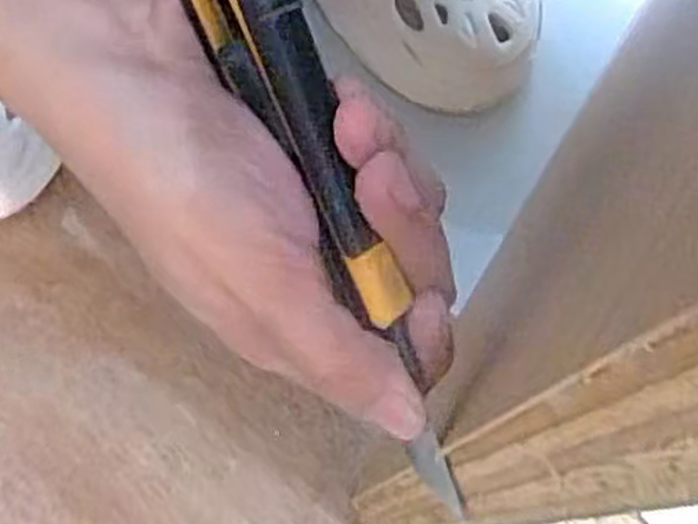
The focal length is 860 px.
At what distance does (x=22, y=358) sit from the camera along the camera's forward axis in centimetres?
40.5

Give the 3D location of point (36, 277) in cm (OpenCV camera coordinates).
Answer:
(-15.2, 0.7, 41.8)

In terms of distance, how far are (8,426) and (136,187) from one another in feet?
0.796

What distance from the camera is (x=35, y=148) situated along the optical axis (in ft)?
1.353

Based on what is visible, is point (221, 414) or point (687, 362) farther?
point (221, 414)

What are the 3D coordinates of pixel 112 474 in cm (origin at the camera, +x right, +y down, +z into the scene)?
(-10.6, 9.3, 39.4)

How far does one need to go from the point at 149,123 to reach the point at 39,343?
250mm

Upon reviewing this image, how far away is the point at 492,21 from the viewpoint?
1.453 ft

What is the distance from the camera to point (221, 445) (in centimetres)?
40.5

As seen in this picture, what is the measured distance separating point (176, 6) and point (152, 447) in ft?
0.807

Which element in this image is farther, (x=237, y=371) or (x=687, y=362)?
(x=237, y=371)

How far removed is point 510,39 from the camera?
1.454 feet

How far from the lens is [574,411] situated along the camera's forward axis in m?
0.146

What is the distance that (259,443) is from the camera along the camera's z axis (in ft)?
1.337

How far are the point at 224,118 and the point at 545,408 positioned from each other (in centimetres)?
9.6

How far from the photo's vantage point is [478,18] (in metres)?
0.437

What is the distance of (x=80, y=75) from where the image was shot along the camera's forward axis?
195 millimetres

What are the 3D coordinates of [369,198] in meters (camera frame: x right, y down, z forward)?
(0.005, -0.015, 0.201)

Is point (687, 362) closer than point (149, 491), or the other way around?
point (687, 362)

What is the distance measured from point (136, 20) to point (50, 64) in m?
0.024

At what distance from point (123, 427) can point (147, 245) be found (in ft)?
0.729
